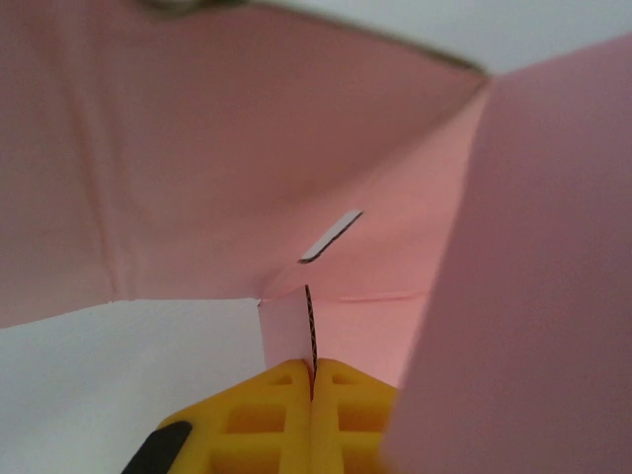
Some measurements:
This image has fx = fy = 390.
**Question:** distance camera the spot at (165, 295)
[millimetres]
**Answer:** It's about 196mm away.

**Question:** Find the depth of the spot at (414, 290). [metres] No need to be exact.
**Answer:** Estimated at 0.21m.

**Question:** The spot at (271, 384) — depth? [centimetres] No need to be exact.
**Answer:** About 8cm.

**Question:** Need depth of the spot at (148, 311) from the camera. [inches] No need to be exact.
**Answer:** Roughly 8in from the viewpoint.

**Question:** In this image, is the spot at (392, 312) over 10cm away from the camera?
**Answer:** yes

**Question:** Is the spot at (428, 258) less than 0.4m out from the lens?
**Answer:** yes

